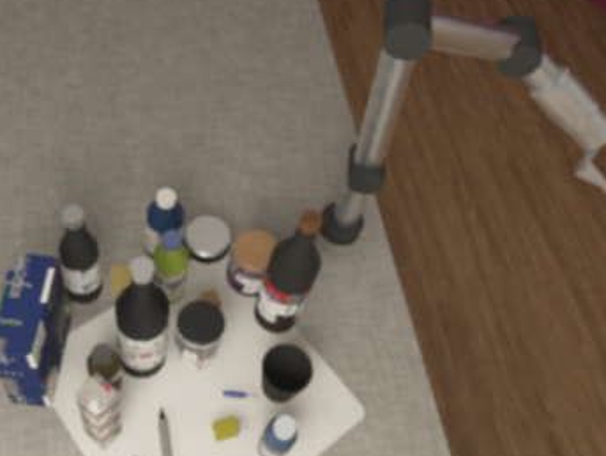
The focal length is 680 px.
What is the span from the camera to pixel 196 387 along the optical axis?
1.068 metres

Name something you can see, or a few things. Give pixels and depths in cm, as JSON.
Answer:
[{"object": "bottle", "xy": [105, 364], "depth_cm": 93.6}]

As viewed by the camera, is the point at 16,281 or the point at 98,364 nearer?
the point at 16,281

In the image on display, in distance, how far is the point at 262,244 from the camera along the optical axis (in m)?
1.117

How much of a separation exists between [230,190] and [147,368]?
0.401 metres

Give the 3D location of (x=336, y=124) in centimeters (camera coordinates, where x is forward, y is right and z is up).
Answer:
(142.4, 6.8, 21.5)

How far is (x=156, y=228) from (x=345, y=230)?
35.2 centimetres

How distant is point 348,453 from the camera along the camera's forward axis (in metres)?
1.066

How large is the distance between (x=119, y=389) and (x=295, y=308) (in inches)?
11.97

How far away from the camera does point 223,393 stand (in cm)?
106.3

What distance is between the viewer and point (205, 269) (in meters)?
1.182

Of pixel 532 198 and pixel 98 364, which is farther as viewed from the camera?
pixel 532 198

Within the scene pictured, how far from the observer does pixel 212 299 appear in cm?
111.1

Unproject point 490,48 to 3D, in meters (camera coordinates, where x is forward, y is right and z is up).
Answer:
(0.948, 0.251, 0.243)

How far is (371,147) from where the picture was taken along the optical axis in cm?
105.0

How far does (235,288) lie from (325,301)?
161mm

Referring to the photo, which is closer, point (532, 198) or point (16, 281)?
point (16, 281)

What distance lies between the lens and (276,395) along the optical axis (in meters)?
1.031
